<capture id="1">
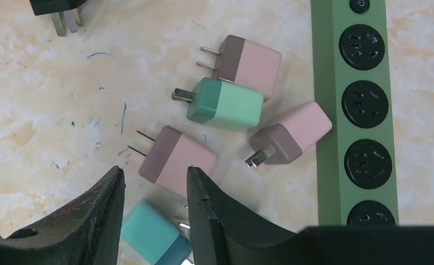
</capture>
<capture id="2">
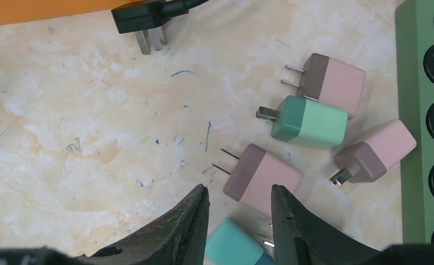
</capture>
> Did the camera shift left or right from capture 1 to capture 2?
left
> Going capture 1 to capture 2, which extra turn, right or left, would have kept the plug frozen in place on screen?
right
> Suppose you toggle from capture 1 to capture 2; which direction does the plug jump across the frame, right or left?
right
